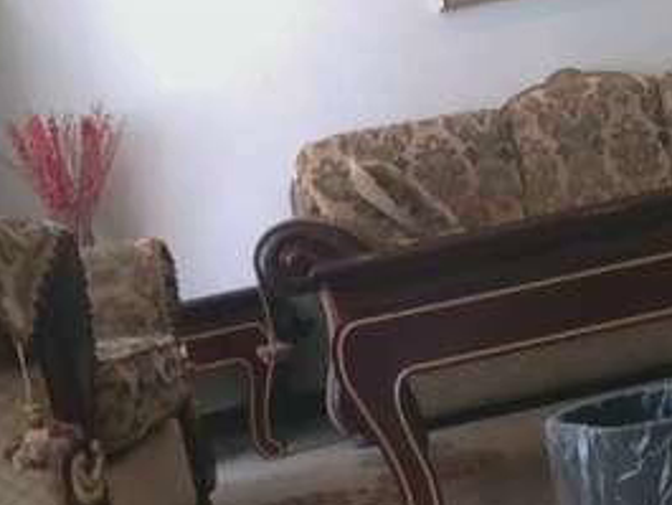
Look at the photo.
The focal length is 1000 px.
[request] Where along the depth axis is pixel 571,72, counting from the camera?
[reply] Around 11.9 ft.
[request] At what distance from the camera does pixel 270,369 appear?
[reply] 9.4 ft.
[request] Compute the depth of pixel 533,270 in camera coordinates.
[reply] I'd say 5.3 ft.
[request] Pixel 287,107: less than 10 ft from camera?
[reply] no
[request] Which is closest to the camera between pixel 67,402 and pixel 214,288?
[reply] The nearer one is pixel 67,402.
